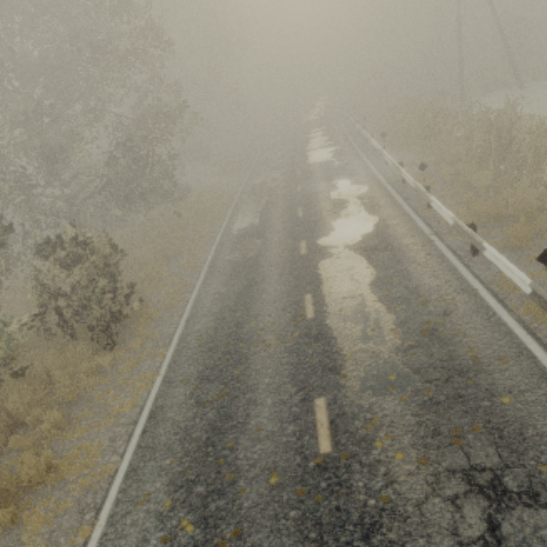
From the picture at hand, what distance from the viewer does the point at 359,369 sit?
32.1ft

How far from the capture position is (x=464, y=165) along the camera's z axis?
21.2 meters

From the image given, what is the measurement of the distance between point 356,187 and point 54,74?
576 inches

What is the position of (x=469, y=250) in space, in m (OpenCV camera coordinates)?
(4.96, -0.44, 14.49)

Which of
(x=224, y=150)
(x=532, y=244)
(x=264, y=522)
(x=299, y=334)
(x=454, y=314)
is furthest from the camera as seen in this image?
(x=224, y=150)

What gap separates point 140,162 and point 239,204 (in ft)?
20.1

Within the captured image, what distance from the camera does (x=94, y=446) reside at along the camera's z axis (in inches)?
399

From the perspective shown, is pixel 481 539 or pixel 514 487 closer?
pixel 481 539

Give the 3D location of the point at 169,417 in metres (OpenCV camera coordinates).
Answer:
(-2.06, 2.86, 10.04)

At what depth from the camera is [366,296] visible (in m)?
12.9

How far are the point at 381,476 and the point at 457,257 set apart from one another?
8.25 meters

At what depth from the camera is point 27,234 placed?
23.7 metres

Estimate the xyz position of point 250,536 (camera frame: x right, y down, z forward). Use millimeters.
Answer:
(-291, 3428, 6476)

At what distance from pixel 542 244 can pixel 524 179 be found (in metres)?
4.41

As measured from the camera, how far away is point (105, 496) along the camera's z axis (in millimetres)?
8305

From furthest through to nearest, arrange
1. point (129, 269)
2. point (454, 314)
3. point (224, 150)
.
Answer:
point (224, 150) > point (129, 269) > point (454, 314)

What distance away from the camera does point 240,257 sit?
19228 millimetres

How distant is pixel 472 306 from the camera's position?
1121 cm

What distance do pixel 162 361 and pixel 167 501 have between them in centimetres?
565

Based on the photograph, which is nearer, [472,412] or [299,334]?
[472,412]

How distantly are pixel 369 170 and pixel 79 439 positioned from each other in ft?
67.1

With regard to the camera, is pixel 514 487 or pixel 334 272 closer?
pixel 514 487
